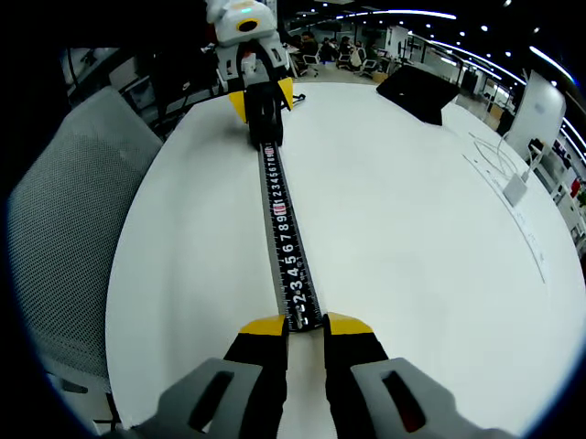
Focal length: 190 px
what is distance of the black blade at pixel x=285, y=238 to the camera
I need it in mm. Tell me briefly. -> Close to 155 millimeters.
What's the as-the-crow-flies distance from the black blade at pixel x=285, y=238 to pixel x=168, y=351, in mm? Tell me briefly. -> 140 millimeters
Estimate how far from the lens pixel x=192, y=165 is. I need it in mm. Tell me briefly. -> Roughly 241 millimeters from the viewpoint.
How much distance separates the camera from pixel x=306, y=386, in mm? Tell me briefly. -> Maybe 96 millimeters.
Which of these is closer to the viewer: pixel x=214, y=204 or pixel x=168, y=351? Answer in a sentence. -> I'd say pixel x=168, y=351.
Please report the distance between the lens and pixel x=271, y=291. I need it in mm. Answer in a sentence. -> That's 139 millimeters.
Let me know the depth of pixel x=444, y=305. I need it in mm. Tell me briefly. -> 123 millimeters from the camera.
